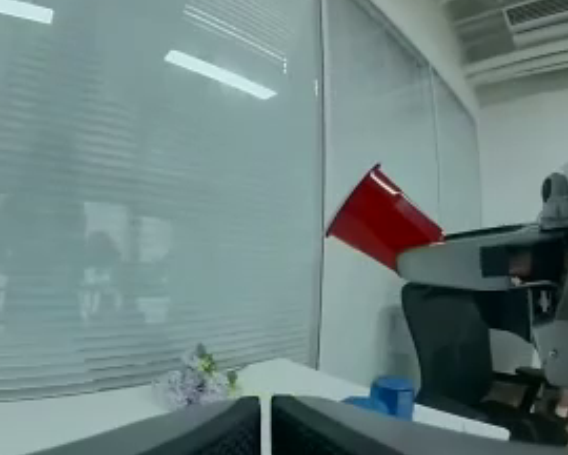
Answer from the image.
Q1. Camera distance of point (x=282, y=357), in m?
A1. Around 0.911m.

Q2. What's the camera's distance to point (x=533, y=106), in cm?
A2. 250.2cm.

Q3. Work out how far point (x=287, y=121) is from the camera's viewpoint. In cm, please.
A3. 96.0cm or so.

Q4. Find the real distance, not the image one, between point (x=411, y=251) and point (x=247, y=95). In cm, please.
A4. Around 76.4cm.

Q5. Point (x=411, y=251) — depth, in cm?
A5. Close to 21.9cm.

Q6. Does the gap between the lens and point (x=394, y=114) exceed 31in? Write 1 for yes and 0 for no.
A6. 1

